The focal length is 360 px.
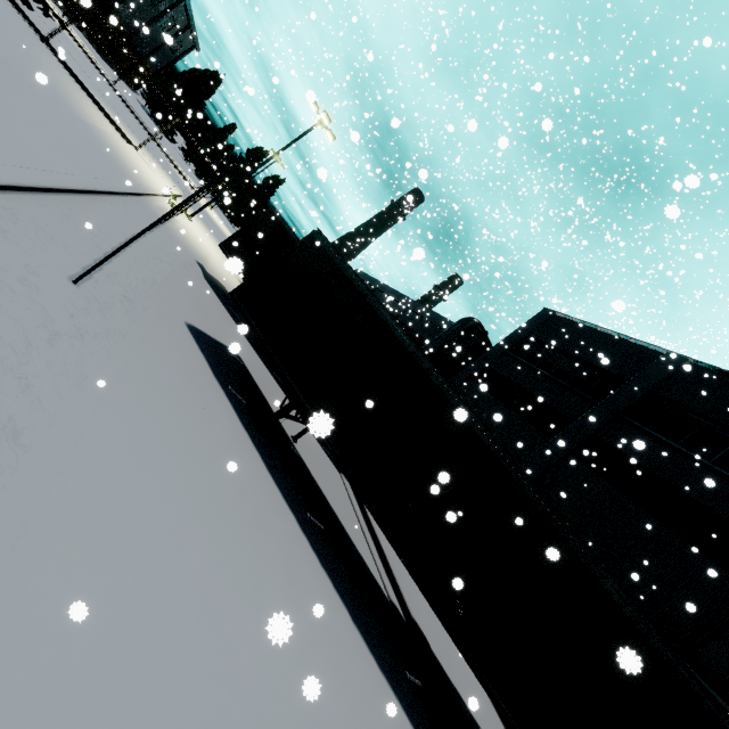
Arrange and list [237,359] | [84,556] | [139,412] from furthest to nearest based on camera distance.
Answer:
1. [237,359]
2. [139,412]
3. [84,556]

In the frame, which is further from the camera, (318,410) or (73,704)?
(318,410)

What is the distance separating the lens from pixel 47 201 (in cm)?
669

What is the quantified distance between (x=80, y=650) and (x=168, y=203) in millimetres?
20538

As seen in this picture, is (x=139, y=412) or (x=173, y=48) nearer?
(x=139, y=412)

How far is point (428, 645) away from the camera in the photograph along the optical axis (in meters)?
8.53

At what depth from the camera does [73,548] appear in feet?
10.1

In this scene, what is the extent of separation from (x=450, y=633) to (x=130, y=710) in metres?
5.35

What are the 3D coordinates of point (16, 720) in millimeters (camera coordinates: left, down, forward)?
(2038, 2085, 2135)

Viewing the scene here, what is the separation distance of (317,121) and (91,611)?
1020 inches

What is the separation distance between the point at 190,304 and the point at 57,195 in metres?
4.02

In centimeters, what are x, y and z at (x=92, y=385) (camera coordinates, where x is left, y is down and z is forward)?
(345, 27, 463)

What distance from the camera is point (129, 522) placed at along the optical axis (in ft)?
12.3

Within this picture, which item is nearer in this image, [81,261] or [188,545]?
[188,545]

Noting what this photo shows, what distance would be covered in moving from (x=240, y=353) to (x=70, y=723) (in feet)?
34.3

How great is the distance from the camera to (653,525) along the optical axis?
43.0ft

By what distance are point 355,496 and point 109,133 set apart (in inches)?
777

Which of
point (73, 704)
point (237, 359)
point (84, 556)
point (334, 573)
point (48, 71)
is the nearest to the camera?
point (73, 704)

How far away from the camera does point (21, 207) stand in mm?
5723

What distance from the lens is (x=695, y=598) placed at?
37.0ft

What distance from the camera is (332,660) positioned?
209 inches

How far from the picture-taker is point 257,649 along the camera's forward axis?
4.16m

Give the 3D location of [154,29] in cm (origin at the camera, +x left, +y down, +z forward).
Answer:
(3413, -5447, 5919)
